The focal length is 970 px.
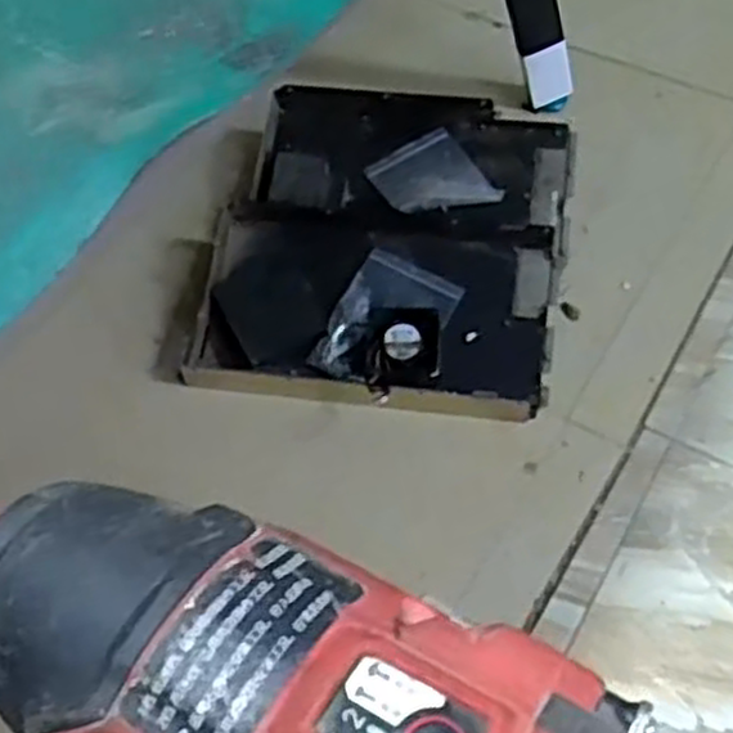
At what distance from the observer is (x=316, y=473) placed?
1.052 meters

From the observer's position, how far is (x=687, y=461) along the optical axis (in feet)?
3.333

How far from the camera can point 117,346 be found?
114.3 centimetres

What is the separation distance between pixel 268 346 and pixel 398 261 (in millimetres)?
181

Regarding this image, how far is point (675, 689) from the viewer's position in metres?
0.910

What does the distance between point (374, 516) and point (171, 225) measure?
478mm

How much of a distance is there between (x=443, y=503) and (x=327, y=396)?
0.579 feet

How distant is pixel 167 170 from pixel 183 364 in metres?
0.284

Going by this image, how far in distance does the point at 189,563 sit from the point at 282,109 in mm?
1163

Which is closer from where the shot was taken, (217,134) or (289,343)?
(289,343)

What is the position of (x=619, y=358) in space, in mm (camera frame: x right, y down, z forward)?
(287, -9, 1090)

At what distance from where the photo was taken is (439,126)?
4.053ft

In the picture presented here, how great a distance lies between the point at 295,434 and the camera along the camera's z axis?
106.7cm

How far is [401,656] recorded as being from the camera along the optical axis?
0.145 meters

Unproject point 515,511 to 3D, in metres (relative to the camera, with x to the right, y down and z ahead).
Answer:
(0.152, 0.148, 0.992)

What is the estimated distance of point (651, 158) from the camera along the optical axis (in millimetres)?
1246

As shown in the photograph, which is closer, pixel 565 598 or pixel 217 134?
pixel 565 598

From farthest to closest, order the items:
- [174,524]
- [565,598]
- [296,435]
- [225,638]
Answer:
1. [296,435]
2. [565,598]
3. [174,524]
4. [225,638]

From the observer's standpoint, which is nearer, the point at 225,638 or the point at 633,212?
the point at 225,638

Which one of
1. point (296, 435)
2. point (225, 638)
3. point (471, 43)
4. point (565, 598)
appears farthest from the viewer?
point (471, 43)

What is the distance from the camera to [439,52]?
143.3cm

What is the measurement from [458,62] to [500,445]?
668 mm

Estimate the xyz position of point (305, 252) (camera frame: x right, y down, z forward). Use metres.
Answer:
(-0.072, -0.135, 1.152)
